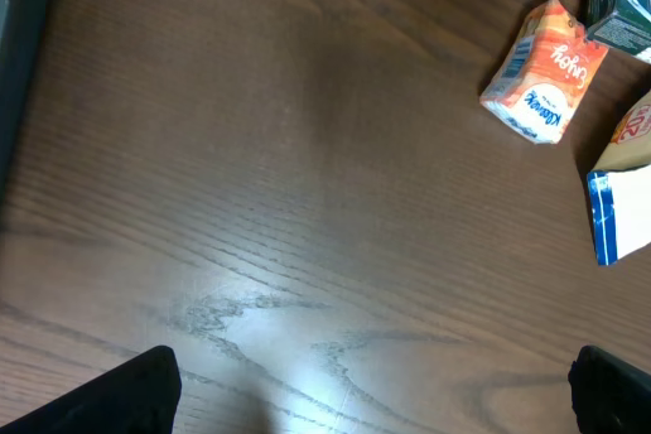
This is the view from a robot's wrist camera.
how far to the packet at (533, 96) from gripper tips in each direction
[millimeters] Format: JSON Use signs: + is left and down and forward. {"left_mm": -97, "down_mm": -34, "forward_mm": 184}
